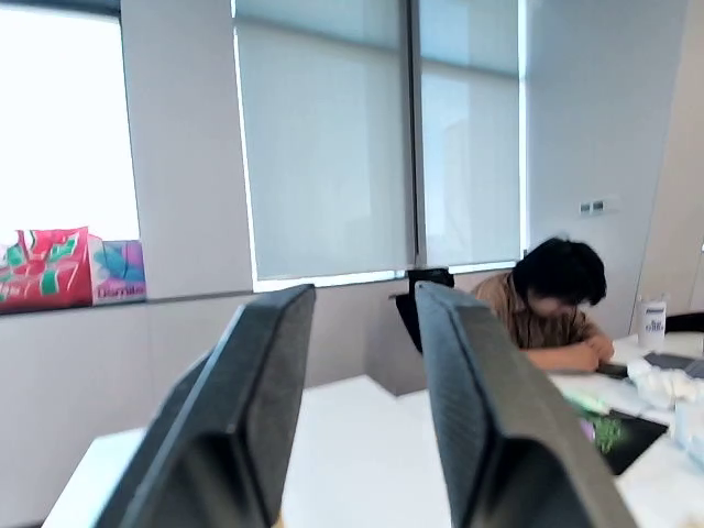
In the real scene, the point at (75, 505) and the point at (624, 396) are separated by 114.7 centimetres, point to point.
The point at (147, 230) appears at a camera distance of 146.5 centimetres.
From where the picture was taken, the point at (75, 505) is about 53.4 centimetres away.
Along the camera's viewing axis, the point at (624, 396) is 81.1 centimetres out.
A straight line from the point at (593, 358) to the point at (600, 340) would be 14.4 centimetres long.
